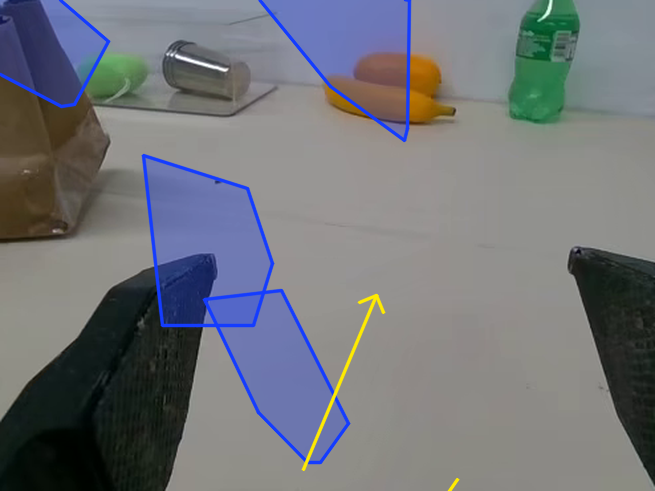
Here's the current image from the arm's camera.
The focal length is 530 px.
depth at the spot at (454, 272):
29.2cm
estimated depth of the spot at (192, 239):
32.3cm
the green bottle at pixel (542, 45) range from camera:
54.1cm
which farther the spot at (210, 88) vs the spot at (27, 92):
The spot at (210, 88)
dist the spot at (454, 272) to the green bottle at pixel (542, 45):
37.3cm
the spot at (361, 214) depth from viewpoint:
36.0cm
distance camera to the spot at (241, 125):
54.1cm
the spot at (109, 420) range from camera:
6.2cm
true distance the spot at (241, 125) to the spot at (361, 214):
23.7cm
